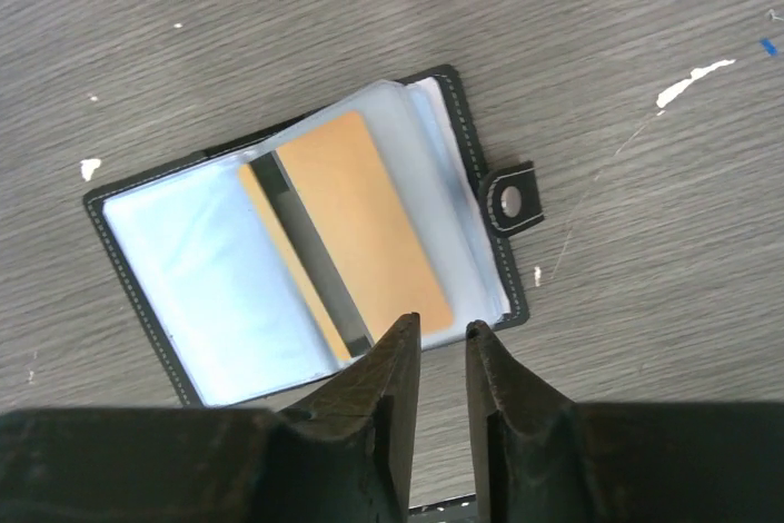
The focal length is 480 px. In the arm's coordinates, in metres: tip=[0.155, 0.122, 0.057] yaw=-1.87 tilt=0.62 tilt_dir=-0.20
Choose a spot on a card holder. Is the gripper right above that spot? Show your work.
Card holder: at (275, 191)
Spot straight below the gripper: (450, 293)
Error right in the image ≈ -0.065 m
Error up in the image ≈ 0.040 m
Image right, in the arm's axes = (cos(yaw), sin(yaw)) = (cos(-1.87), sin(-1.87)) = (-0.295, -0.956)
Image up, in the arm's axes = (-sin(yaw), cos(yaw)) = (0.956, -0.295)
Move = error right × image right + error up × image up = -0.065 × (-0.295, -0.956) + 0.040 × (0.956, -0.295) = (0.057, 0.050) m
New position = tip + move = (0.155, 0.122) + (0.057, 0.050) = (0.212, 0.172) m
Distance to move = √(0.057² + 0.050²) = 0.076 m
Lined up (within 0.02 m)? 0.076 ≥ 0.02, so no
